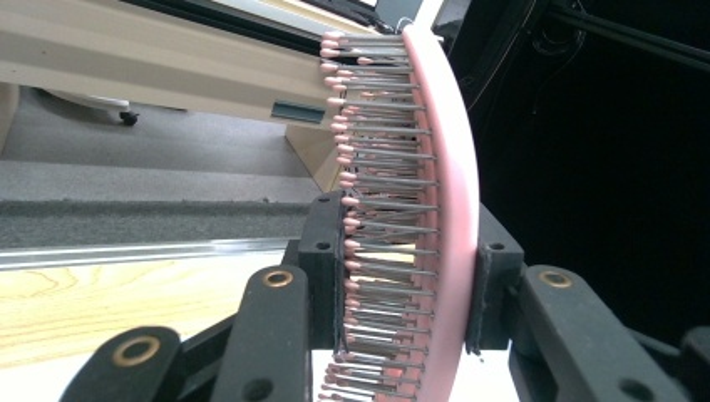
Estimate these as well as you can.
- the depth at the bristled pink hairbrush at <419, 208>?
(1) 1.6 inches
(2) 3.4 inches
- (2) 3.4 inches
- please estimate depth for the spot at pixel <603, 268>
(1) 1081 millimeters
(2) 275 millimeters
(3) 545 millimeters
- (1) 1081 millimeters
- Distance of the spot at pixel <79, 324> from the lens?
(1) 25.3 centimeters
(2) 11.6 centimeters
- (1) 25.3 centimeters
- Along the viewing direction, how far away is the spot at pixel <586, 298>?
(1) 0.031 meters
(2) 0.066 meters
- (2) 0.066 meters
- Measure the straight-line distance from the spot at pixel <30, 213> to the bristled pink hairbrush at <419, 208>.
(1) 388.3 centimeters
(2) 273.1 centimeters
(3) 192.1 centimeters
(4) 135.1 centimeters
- (4) 135.1 centimeters
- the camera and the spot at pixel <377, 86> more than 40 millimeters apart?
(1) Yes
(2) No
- (1) Yes
